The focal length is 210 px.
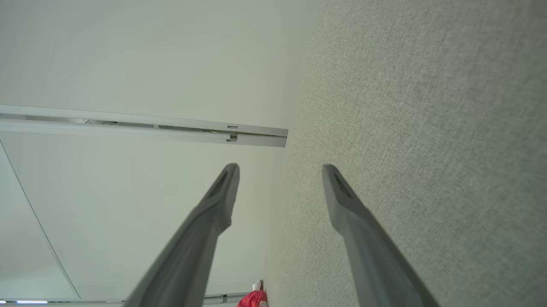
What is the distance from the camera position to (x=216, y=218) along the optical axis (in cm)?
7.9

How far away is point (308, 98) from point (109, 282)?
1.354 meters

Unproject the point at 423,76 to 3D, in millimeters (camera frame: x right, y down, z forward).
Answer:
(94, -46, 129)

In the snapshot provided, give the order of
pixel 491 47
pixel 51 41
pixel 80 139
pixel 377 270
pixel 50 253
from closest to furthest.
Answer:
pixel 377 270
pixel 491 47
pixel 51 41
pixel 80 139
pixel 50 253

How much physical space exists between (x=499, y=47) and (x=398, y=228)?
11.4 cm

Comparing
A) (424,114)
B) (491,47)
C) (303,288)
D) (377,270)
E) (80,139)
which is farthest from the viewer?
(80,139)

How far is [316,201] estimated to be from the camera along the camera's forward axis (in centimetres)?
26.3

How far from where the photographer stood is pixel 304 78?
0.352m

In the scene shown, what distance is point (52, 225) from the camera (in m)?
0.837

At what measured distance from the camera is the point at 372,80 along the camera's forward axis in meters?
0.176

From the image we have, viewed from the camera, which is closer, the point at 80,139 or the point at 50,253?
the point at 80,139

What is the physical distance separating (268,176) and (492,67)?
2.609 ft

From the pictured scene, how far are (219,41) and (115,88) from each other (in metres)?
0.359

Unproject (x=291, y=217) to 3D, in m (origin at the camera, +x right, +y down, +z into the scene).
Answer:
(0.032, 0.112, 0.357)

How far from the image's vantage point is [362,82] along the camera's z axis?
0.190 meters

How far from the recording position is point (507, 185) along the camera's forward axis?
87mm

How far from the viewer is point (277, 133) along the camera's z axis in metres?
0.790

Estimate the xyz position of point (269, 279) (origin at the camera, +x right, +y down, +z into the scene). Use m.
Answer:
(-0.007, 0.314, 0.515)

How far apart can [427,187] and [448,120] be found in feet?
0.131

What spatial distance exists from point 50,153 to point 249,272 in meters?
1.012

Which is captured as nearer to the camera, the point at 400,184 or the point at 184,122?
the point at 400,184

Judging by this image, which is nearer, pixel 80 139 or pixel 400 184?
pixel 400 184

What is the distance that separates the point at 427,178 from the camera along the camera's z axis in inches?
4.89
